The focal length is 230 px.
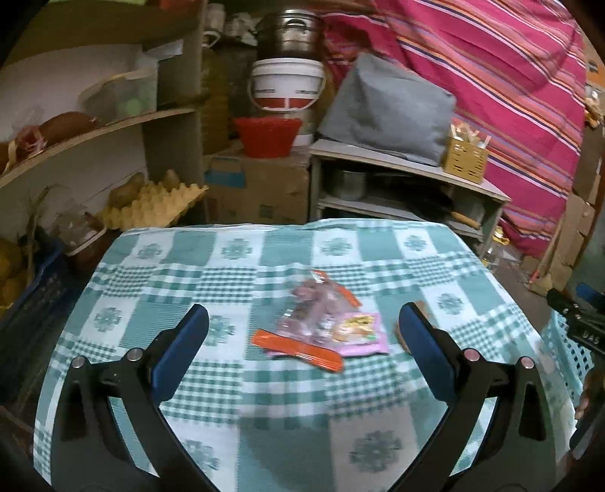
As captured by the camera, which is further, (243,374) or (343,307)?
(343,307)

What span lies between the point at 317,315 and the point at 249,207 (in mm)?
558

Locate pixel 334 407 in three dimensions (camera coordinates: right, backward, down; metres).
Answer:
(0.030, -0.172, 0.151)

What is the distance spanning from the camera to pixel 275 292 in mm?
291

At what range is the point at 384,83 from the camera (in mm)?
629

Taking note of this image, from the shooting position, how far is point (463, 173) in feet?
2.11

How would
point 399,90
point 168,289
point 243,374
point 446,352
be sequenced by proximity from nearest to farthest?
point 446,352
point 243,374
point 168,289
point 399,90

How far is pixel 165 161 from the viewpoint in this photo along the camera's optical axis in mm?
668

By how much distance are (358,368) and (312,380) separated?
4.8 cm

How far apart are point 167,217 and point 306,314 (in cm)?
47.7

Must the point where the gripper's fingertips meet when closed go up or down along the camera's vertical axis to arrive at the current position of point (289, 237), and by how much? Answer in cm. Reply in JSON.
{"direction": "up", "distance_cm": 4.0}

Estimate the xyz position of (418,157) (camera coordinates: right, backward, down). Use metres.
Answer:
(0.408, -0.713, -0.293)

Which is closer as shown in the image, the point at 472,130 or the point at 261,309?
the point at 261,309

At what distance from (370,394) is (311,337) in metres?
0.08

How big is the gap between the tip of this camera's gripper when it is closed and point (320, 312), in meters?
0.11

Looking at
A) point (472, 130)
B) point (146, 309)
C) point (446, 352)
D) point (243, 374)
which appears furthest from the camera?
point (472, 130)

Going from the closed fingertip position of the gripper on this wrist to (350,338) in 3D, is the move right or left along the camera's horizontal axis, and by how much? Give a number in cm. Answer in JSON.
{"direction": "right", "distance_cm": 5.2}

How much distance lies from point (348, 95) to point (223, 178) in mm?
547

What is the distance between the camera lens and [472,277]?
1.055 ft

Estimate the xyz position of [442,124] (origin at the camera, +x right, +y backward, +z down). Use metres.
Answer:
(0.482, -0.626, -0.402)

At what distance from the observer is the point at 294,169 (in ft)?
2.06

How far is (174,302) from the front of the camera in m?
0.26

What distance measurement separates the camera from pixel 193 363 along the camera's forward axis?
0.20 metres

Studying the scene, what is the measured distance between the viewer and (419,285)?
31.0 cm

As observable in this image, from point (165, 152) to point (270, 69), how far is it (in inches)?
19.15

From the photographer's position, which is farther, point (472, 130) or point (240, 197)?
point (472, 130)

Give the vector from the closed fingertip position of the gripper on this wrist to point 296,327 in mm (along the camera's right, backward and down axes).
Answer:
(-5, -85, 49)
